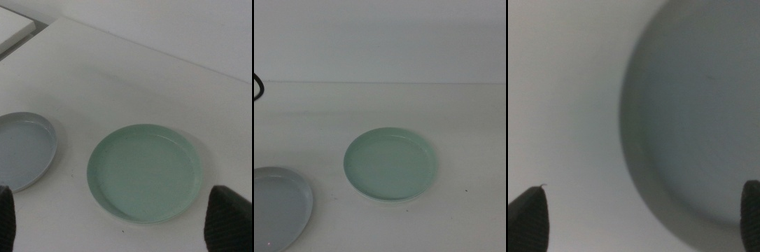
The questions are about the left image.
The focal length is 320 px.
the pale mint green bowl at 145,171 camera distance - 21 inches
lateral move to align with the pale mint green bowl at 145,171 - 3 inches to the right
